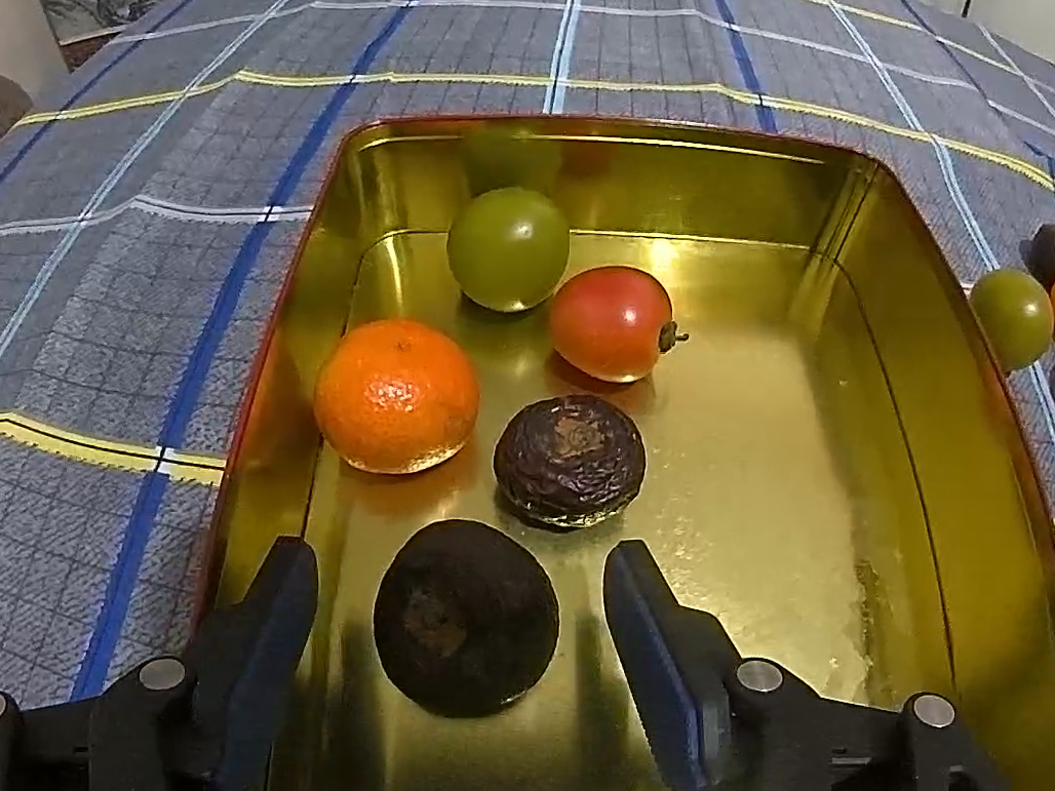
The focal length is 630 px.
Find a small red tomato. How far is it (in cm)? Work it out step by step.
Location: (611, 315)
Edges: (569, 362), (658, 281)
Size in the image = √((658 - 569)² + (362 - 281)²) = 120 px
Physical size ≈ 3.3 cm
Distance from the camera = focal length × physical size / size in the image = 630 × 3.3 / 120 = 17.3 cm
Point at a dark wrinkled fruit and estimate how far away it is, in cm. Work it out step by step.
Location: (571, 463)
Edges: (495, 476), (642, 447)
Size in the image = √((642 - 495)² + (476 - 447)²) = 150 px
Physical size ≈ 3.5 cm
Distance from the camera = focal length × physical size / size in the image = 630 × 3.5 / 150 = 14.7 cm
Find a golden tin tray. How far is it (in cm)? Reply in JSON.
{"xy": [839, 490], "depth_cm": 15.3}
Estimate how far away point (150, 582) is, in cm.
15.1
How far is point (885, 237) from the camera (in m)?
0.17
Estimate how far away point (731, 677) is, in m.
0.07
